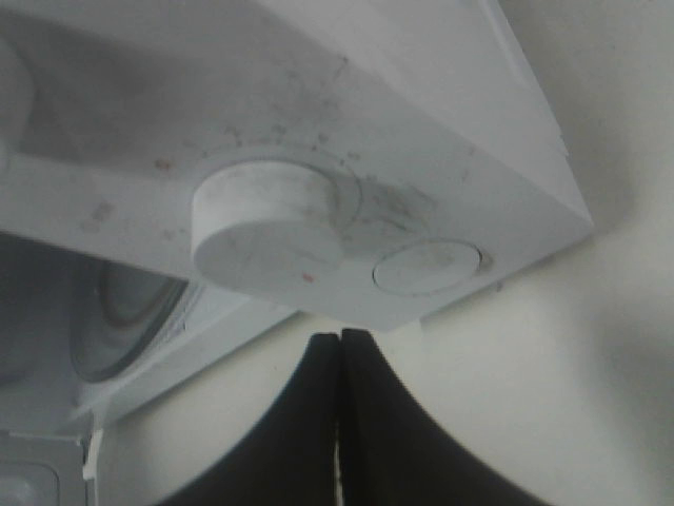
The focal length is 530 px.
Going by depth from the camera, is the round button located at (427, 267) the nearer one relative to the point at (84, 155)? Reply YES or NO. NO
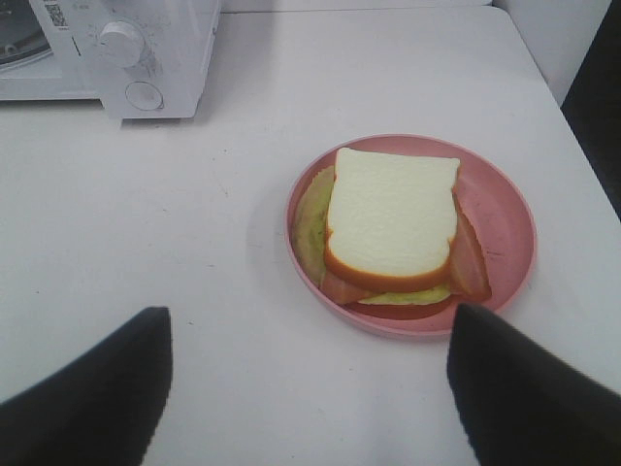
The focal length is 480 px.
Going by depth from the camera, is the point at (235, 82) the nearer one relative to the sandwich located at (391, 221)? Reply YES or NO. NO
